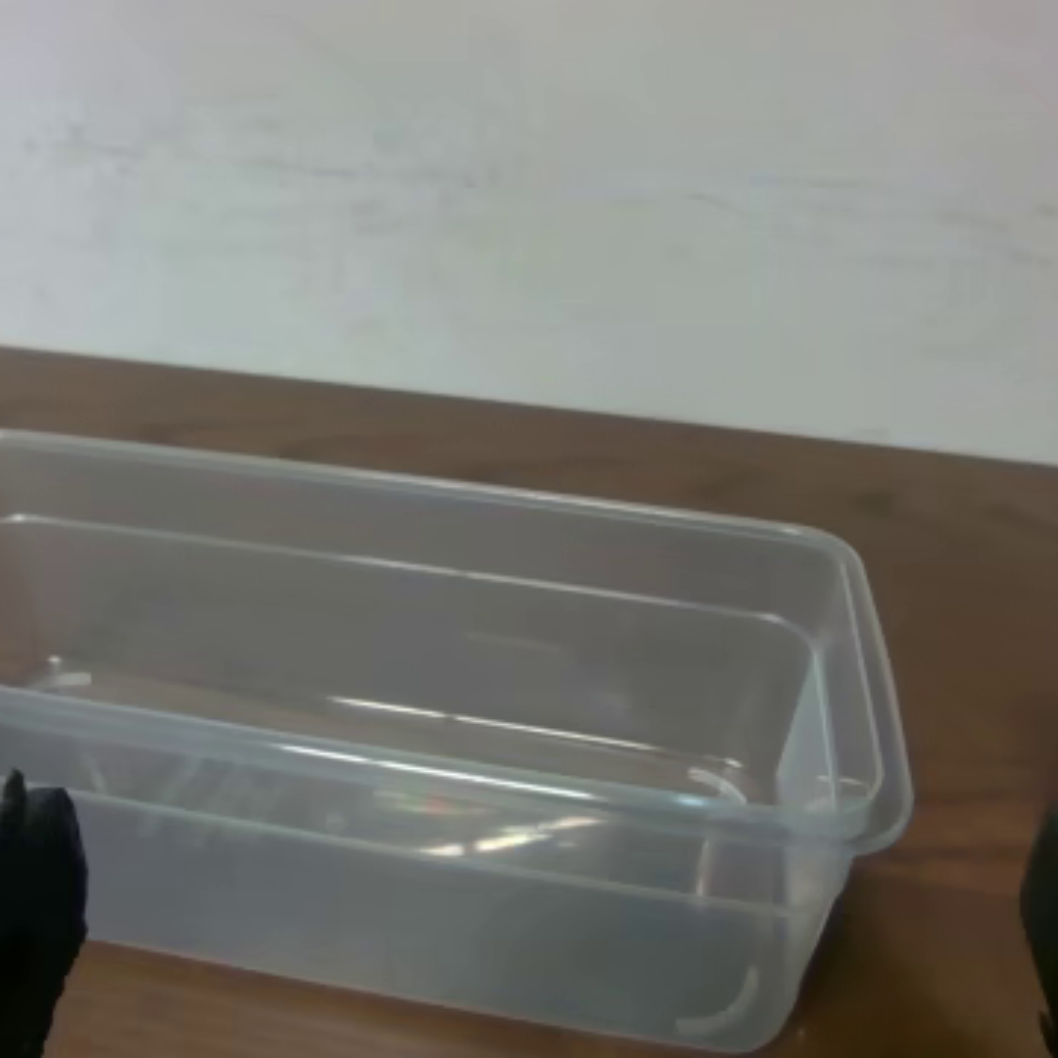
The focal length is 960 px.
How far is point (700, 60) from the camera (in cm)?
51.6
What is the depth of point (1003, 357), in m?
0.57
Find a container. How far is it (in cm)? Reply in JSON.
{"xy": [459, 730], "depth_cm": 35.6}
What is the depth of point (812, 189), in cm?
53.9
